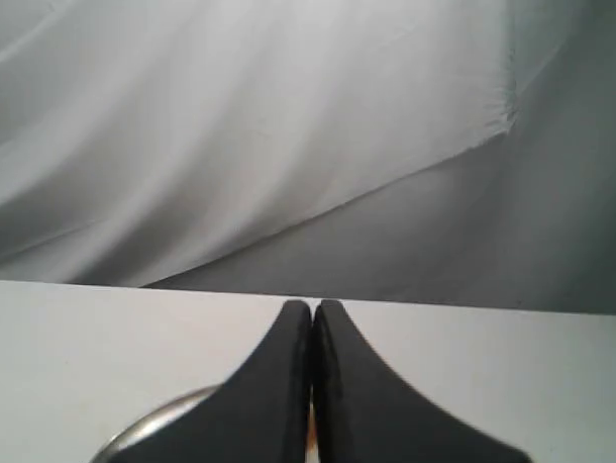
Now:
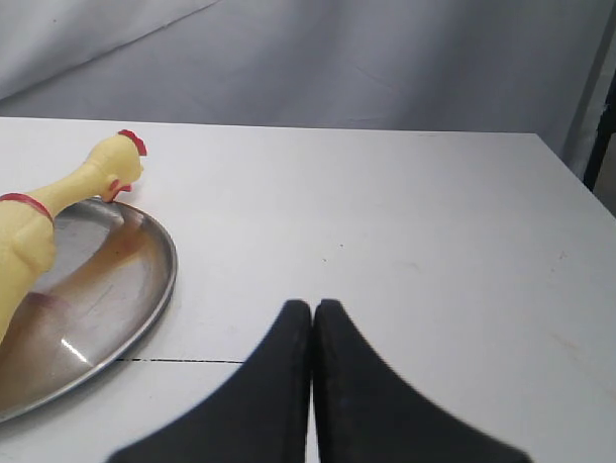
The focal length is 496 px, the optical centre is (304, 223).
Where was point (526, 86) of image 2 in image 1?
out of view
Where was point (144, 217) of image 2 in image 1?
hidden
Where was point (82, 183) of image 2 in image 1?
hidden
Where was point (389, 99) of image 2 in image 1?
[563, 266]
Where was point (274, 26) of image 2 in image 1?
[441, 202]
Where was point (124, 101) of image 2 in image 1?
[304, 265]
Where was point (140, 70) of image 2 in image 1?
[320, 240]
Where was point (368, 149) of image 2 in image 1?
[546, 340]
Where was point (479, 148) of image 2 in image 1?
out of view
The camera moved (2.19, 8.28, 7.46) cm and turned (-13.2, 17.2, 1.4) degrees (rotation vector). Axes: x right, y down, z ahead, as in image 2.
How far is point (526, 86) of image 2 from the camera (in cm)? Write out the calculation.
Same point in image 1: out of view, so can't triangulate
Depth ~ 97.9 cm
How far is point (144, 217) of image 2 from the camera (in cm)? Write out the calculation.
Same point in image 1: hidden, so can't triangulate
Depth ~ 46.6 cm
